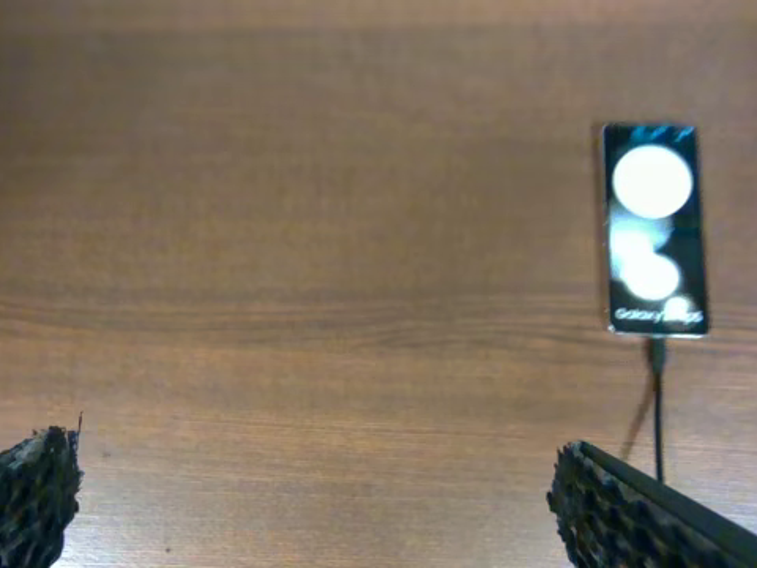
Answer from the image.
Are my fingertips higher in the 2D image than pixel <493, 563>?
Yes.
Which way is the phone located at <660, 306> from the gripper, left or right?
It's right for the phone located at <660, 306>.
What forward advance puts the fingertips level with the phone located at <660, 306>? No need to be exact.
26 cm more.
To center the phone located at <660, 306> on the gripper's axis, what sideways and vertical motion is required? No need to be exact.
You'd move 25 cm right and 11 cm down.
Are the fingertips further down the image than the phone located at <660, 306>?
Yes.
